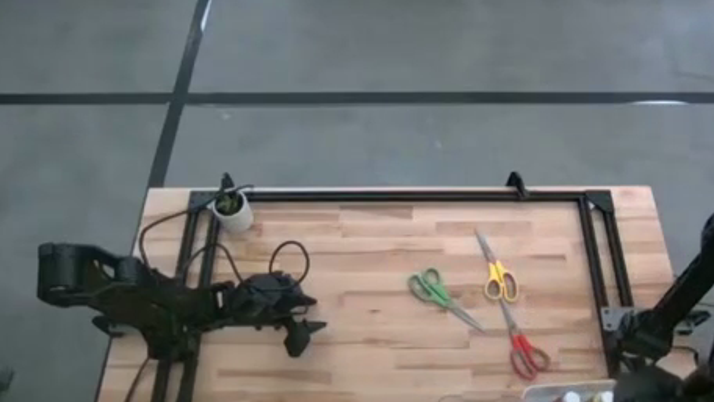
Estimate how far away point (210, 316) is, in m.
0.876
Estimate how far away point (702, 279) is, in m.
0.783
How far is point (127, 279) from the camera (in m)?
0.721
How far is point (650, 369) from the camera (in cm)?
71.5
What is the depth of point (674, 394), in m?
0.622
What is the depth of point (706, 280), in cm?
78.1
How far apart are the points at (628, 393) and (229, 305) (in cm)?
65.4
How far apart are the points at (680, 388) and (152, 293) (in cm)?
74.8
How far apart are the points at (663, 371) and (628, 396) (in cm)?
12.2
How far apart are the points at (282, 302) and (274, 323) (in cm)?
5.3
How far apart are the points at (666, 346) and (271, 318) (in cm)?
71.9
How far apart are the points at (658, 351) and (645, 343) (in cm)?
2.6
